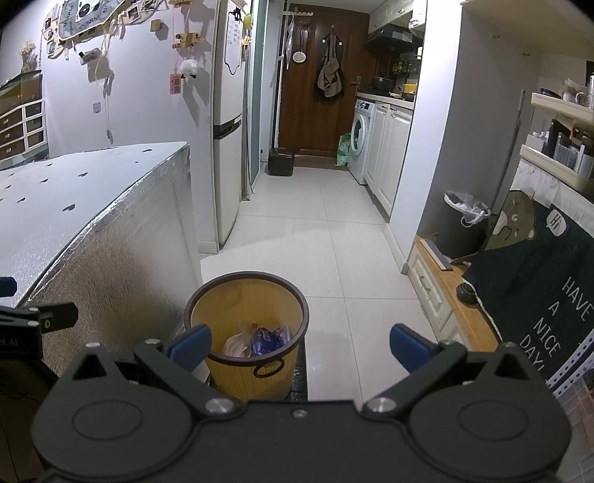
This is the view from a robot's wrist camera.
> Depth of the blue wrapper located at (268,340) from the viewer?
Roughly 2.0 feet from the viewpoint.
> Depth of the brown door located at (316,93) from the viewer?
Roughly 9.2 feet from the viewpoint.
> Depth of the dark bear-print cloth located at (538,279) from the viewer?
Roughly 2.1 feet from the viewpoint.
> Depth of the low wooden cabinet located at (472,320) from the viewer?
Roughly 3.0 feet from the viewpoint.
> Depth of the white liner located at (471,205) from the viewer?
Roughly 3.7 feet from the viewpoint.
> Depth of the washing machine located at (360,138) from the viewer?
Roughly 8.2 feet from the viewpoint.
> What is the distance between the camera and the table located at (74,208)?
Close to 1.1 feet.
